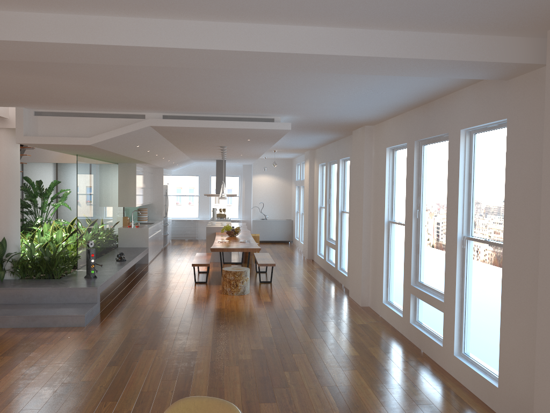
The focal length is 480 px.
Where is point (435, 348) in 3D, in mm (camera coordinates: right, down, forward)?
(1655, 1461, 4918)

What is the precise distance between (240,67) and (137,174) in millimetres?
7981

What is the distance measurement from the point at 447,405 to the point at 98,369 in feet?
10.4

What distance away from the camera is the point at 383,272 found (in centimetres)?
655

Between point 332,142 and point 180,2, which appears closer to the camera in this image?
point 180,2

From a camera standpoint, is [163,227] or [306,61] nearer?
[306,61]

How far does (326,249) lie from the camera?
10280mm

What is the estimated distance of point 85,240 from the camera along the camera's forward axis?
8.26m

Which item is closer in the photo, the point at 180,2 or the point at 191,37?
the point at 180,2

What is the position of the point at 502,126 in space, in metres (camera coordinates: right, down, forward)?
(1.88, -0.66, 3.93)

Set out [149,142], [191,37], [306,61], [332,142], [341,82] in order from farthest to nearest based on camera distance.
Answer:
[332,142] > [149,142] > [341,82] > [306,61] > [191,37]

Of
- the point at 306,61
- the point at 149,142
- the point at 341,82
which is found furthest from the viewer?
the point at 149,142

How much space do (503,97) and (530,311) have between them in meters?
1.65

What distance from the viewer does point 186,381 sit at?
14.2ft

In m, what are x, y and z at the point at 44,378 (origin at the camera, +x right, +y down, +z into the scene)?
(-2.10, 1.57, 4.34)

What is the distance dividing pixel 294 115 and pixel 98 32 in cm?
356

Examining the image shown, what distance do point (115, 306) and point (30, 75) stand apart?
388 cm

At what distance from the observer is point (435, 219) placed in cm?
513

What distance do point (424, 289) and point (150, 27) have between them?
13.0ft

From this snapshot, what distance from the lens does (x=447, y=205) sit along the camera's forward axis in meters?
4.68

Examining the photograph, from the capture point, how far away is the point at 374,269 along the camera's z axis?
22.8ft

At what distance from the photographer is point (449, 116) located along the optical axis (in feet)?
15.3

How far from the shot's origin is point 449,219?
4.64 meters
